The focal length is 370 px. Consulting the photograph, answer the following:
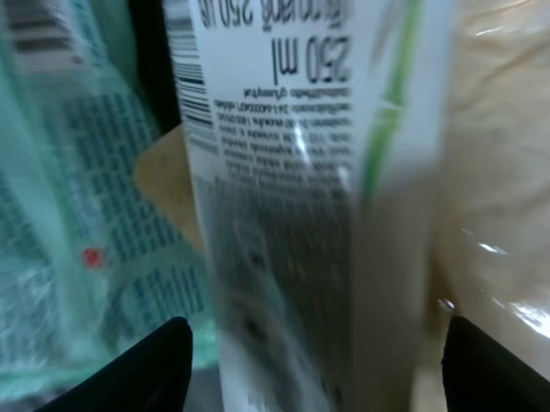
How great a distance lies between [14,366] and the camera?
109 millimetres

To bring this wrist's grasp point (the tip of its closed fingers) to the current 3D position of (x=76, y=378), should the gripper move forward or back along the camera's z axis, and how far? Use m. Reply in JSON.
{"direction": "forward", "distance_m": 0.018}

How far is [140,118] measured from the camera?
0.291 feet

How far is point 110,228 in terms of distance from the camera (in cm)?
9.6

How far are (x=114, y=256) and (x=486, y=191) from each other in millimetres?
101

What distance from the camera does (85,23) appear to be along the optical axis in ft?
0.26

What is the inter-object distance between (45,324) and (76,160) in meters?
0.05

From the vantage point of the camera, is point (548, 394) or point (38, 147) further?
point (38, 147)

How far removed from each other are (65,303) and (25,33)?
0.215 ft

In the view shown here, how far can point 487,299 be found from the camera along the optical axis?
0.10m

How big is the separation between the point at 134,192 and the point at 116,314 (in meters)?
0.04

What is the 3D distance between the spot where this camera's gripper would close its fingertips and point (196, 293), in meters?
0.04

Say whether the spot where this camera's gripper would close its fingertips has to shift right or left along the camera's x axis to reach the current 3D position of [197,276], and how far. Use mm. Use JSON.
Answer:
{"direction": "left", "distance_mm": 30}

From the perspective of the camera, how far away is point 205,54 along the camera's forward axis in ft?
0.18

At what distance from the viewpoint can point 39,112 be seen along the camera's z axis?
8.4 cm

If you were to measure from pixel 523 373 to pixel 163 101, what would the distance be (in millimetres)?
92

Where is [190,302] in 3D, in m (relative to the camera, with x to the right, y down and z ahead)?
(-0.024, 0.028, 0.110)

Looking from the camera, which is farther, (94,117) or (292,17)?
(94,117)

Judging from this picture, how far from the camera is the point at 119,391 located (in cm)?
6.5

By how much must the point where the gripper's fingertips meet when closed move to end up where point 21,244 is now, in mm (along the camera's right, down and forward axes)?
(-70, -25, 2)

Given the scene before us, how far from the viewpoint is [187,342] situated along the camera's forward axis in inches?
3.74

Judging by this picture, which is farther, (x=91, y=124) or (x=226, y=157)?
(x=91, y=124)

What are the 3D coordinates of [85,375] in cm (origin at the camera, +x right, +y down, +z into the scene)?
(-5.4, 4.9, 11.2)

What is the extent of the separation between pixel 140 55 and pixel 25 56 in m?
0.02

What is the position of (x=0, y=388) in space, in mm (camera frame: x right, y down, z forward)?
(-77, 51, 112)
